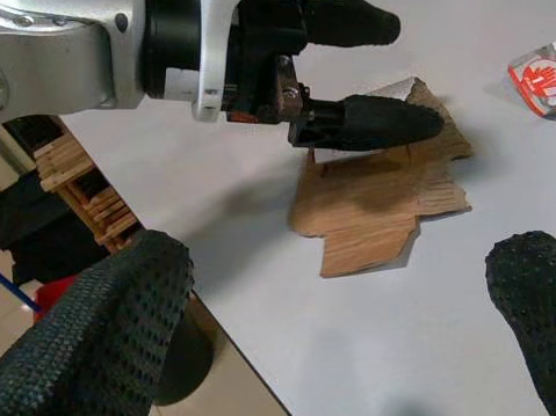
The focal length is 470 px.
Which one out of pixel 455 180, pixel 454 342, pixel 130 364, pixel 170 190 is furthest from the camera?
pixel 170 190

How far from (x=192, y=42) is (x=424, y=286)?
0.457 ft

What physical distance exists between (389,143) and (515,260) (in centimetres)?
14.6

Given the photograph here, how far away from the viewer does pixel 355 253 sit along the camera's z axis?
8.52 inches

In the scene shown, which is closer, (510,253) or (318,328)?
(510,253)

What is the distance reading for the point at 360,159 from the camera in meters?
0.26

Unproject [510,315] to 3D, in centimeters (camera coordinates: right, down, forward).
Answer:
(4.8, 2.2, 9.4)

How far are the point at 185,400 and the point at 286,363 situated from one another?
0.95 meters

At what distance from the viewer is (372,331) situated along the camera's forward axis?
0.18 m

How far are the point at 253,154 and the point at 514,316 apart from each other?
242 millimetres

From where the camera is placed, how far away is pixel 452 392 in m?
0.15

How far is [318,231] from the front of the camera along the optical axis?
0.24 meters

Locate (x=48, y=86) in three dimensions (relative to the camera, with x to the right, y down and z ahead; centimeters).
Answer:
(-9.1, -4.9, 19.6)

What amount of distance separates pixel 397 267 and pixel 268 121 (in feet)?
0.30

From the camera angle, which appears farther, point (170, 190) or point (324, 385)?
point (170, 190)

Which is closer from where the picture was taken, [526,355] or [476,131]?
[526,355]

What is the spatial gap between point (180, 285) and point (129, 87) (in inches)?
5.66

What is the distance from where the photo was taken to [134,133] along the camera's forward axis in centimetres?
42.4

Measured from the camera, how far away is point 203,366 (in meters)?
1.06

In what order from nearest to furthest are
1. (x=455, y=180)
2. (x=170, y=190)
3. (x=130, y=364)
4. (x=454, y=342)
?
1. (x=130, y=364)
2. (x=454, y=342)
3. (x=455, y=180)
4. (x=170, y=190)

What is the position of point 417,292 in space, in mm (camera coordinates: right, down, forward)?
(57, 35, 189)

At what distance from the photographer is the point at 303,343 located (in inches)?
7.65

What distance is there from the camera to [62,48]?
186mm
